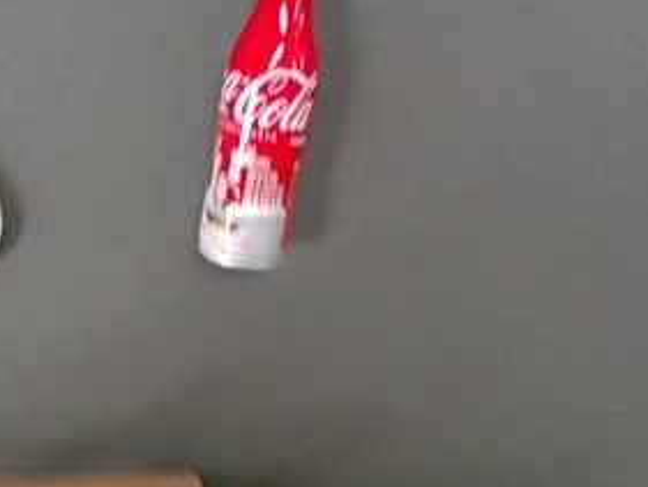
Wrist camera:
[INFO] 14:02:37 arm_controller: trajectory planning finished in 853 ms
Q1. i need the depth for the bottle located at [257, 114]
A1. 0.474m

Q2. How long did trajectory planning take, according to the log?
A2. 853 ms

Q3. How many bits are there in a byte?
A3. Eight bits

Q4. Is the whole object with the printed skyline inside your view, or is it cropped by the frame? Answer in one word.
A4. Cropped

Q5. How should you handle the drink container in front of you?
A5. Grip it gently but firmly around its body so that it doesn't slip, roll or get dented.

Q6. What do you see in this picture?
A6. A red and white Coca-Cola bottle is on a plain grey surface, with the edge of a brown object at the bottom left and a sliver of something at the left edge.

